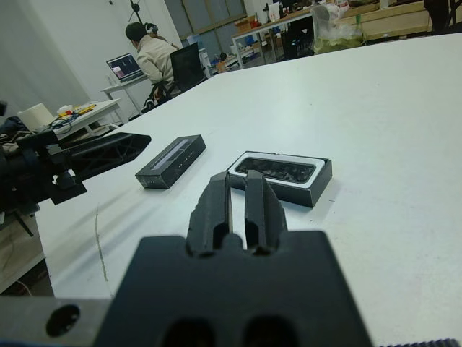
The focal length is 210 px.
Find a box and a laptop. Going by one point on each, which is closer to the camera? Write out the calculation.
Box: pixel (162, 171), depth ≈ 29.5 cm
Laptop: pixel (124, 66), depth ≈ 258.9 cm
Compare the depths: 29.5 < 258.9
Answer: box
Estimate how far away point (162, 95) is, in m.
2.31
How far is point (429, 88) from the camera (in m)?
0.29
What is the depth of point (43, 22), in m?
2.67
